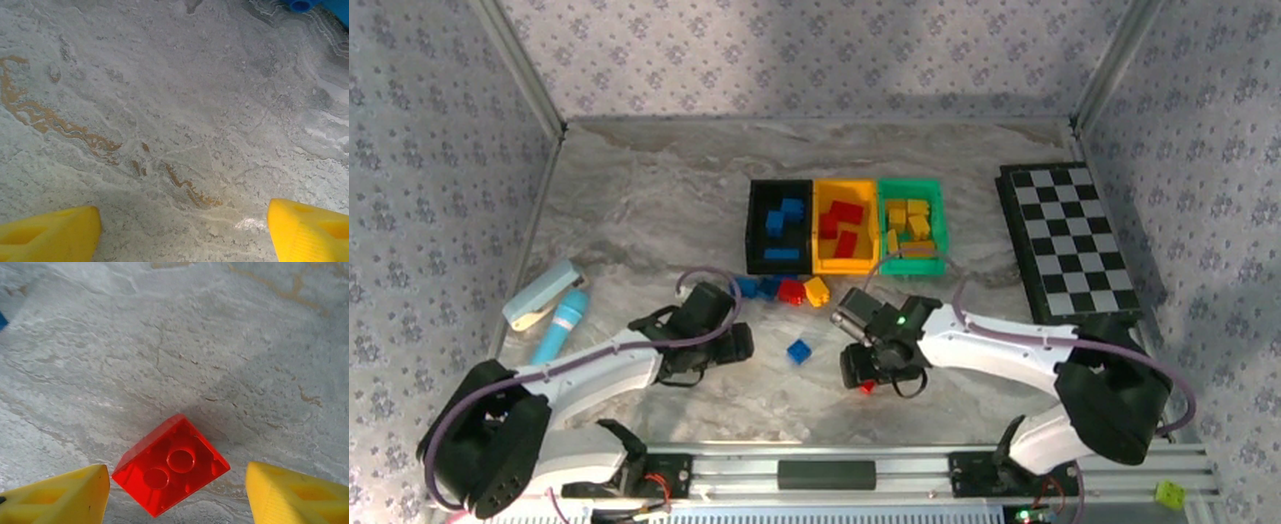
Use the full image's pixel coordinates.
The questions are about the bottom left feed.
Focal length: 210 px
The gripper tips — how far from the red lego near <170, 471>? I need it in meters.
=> about 0.008m
